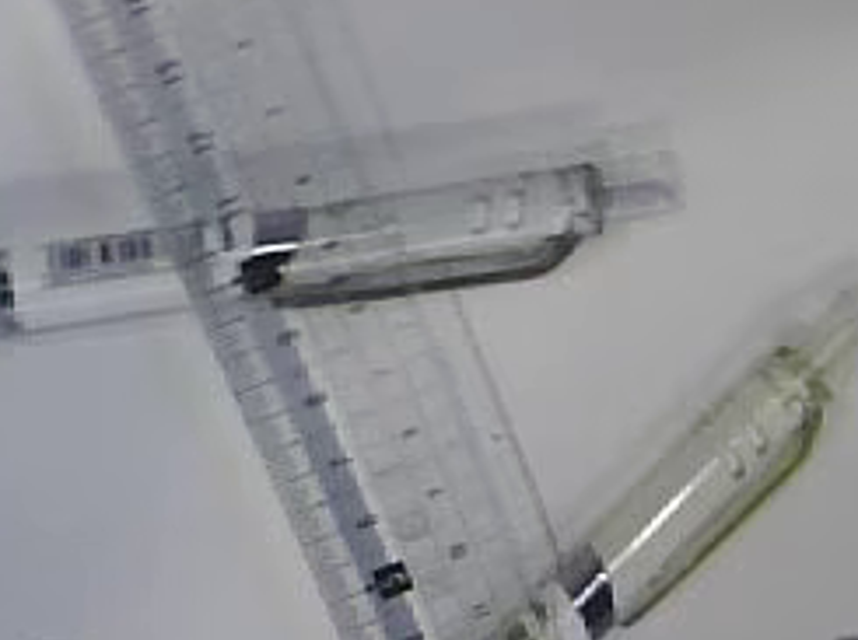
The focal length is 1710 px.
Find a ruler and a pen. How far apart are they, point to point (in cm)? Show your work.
Ruler: pixel (208, 36), depth ≈ 24.0 cm
Pen: pixel (754, 435), depth ≈ 25.8 cm
Gap in the image plane ≈ 9.7 cm
Depth gap = 25.8 − 24.0 = 1.8 cm
Total distance = √(gap in the image plane² + depth gap²) = √(9.7² + 1.8²) = 9.9 cm
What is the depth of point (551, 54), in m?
0.248
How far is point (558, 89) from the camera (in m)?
0.249
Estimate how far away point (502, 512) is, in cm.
26.2
